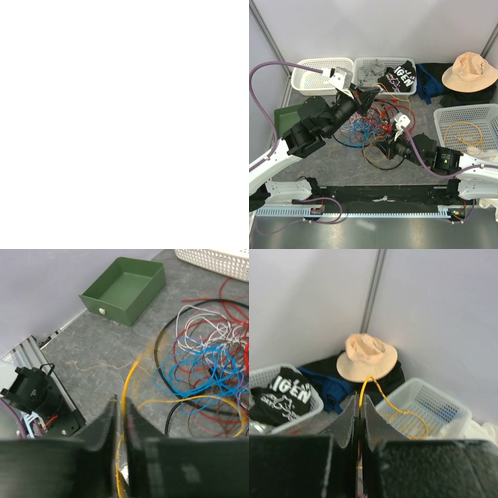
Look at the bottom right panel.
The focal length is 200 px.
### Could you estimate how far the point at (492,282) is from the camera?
604 millimeters.

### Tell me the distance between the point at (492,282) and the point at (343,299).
514 millimeters.

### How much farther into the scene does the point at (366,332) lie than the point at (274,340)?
320 millimeters.

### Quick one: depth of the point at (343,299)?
813 millimeters.

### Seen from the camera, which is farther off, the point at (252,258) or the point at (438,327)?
The point at (438,327).

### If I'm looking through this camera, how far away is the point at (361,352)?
832 millimeters.

